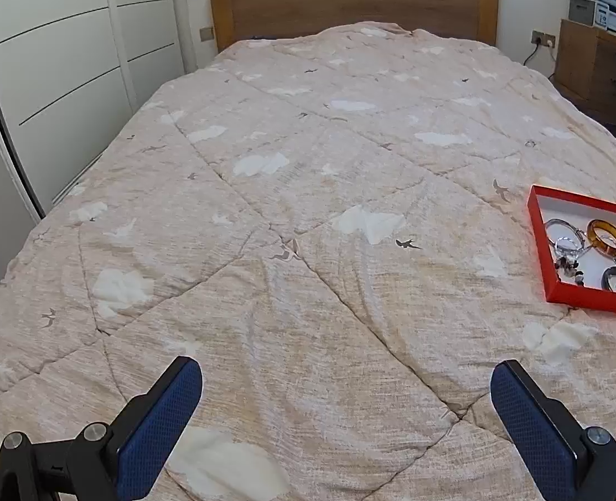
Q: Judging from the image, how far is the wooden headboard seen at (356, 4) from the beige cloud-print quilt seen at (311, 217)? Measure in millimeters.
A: 1608 mm.
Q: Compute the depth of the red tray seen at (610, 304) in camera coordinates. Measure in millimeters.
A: 285 mm.
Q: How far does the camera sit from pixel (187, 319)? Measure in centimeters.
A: 37.0 cm.
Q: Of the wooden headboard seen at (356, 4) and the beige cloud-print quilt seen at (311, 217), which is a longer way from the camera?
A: The wooden headboard.
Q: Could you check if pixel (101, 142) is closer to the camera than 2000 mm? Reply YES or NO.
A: YES.
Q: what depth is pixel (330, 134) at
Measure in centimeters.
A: 68.0 cm.
